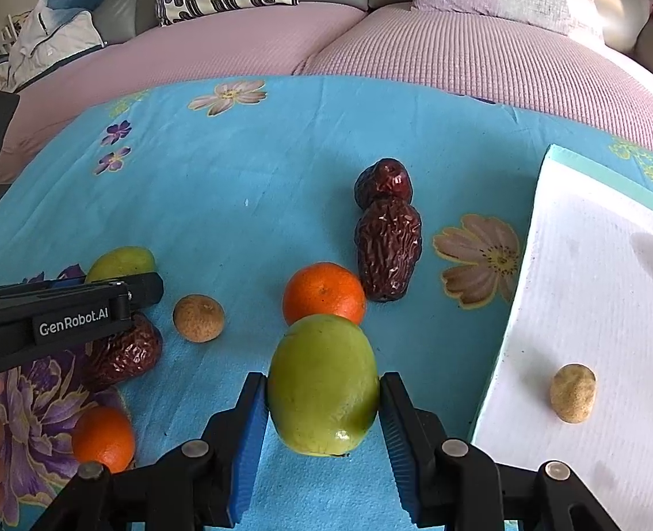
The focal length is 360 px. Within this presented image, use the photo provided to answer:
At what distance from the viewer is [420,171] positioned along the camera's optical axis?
0.788 feet

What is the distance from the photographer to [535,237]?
0.191 m

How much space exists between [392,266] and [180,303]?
10.7cm

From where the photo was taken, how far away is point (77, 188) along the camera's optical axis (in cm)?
27.9

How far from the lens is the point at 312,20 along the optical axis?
0.586 meters

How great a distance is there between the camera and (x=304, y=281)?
0.158 meters

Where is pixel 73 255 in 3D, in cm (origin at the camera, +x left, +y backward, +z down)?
(19.8, -22.5, -1.1)

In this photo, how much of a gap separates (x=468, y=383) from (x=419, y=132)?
201 millimetres

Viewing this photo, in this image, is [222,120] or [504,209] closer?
[504,209]

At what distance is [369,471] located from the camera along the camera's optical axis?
0.129 metres

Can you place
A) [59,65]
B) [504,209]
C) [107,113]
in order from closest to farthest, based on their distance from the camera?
1. [504,209]
2. [107,113]
3. [59,65]

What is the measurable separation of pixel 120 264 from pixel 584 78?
1.822 feet

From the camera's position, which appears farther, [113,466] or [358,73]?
[358,73]

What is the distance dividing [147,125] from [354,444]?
1.218 ft

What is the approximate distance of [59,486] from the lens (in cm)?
12.3

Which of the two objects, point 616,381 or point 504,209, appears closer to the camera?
point 616,381

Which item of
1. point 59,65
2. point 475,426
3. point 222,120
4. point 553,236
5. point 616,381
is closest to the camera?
point 475,426

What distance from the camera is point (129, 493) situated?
58 millimetres

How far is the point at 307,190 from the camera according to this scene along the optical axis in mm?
236

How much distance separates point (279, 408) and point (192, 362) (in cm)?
8.4

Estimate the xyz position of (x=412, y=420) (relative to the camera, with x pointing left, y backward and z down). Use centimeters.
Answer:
(-2.3, -8.5, 4.1)

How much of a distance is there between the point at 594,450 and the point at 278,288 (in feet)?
0.614

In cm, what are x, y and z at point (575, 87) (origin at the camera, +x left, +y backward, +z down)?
(-31.5, -32.4, -23.4)
